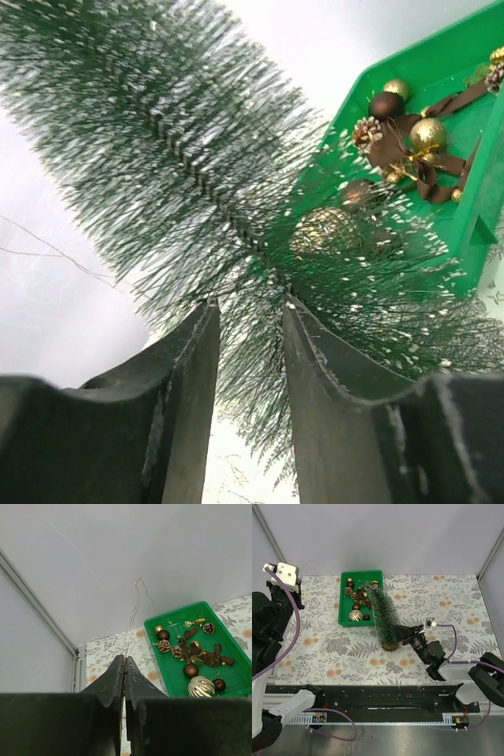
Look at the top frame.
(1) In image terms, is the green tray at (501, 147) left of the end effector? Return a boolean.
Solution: false
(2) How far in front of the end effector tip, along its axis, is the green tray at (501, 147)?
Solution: 203 millimetres
